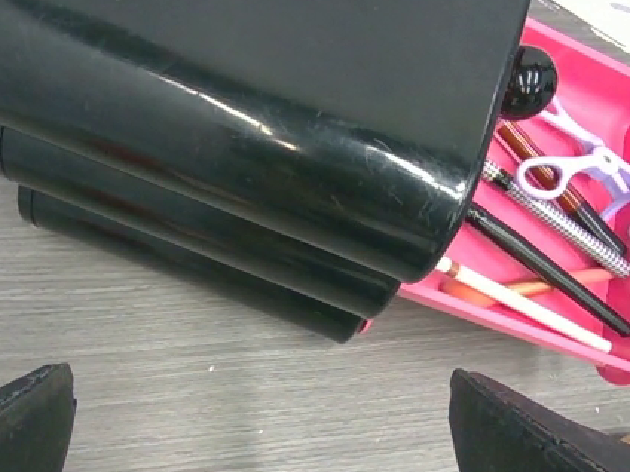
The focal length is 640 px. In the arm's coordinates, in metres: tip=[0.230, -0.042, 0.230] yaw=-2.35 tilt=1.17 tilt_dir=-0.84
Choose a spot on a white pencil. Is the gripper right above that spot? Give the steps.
White pencil: pixel (477, 282)
Spot straight below the gripper: (214, 448)
Offset right in the picture ≈ 0.123 m
Offset up in the picture ≈ 0.073 m
Picture right, in the arm's axes = (cos(yaw), sin(yaw)) = (cos(-2.35), sin(-2.35)) = (-0.703, -0.711)
Picture up, in the arm's axes = (-sin(yaw), cos(yaw)) = (0.711, -0.703)
Move = offset right * picture right + offset up * picture up = 0.123 * (-0.703, -0.711) + 0.073 * (0.711, -0.703) = (-0.035, -0.139) m
New position = tip + move = (0.230, -0.042) + (-0.035, -0.139) = (0.195, -0.181) m
Distance to move = sqrt((-0.035)^2 + (-0.139)^2) = 0.143 m
Lined up (within 0.02 m)? 0.143 >= 0.02, so no
